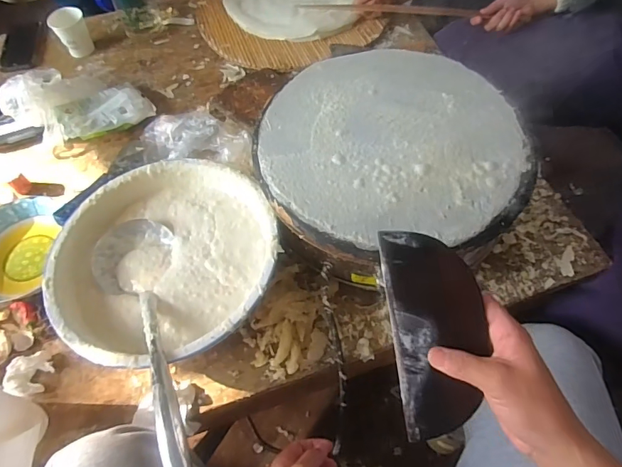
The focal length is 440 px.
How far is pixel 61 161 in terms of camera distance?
814mm

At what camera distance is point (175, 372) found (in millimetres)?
595

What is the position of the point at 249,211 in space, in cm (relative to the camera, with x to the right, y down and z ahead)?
(-9.0, -3.5, 64.0)

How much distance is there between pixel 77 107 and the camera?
79.4 cm

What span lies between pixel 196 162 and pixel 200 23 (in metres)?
0.488

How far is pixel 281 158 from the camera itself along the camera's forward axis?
1.915 ft

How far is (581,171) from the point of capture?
4.014 feet

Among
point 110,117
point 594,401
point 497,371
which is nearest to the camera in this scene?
point 497,371

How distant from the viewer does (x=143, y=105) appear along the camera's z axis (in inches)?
31.89

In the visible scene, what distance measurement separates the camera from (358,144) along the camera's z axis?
57.7 cm

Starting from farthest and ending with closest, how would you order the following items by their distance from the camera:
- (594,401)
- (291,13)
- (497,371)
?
1. (291,13)
2. (594,401)
3. (497,371)

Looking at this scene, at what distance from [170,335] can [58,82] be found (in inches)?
22.33

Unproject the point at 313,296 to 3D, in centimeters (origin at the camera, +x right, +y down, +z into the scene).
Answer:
(0.3, 8.5, 62.8)

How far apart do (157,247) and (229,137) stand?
24.9 cm

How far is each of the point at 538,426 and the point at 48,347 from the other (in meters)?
0.594

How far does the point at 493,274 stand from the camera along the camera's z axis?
0.647 metres

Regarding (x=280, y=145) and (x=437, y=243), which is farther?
(x=280, y=145)

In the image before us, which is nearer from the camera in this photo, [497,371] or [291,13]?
[497,371]

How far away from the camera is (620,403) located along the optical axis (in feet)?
3.221

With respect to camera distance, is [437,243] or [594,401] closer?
[437,243]

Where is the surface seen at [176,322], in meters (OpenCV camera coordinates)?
(-0.167, 0.107, 0.563)

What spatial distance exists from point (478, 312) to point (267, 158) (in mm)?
336

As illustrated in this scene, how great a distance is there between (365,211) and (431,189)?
88 mm
